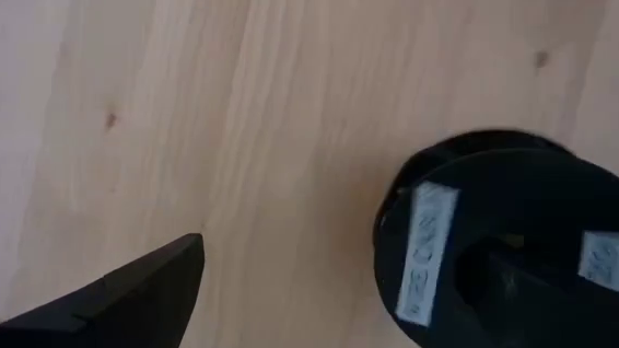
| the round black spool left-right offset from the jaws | 2.1 inches to the right |
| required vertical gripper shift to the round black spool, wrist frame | 0.9 inches up |
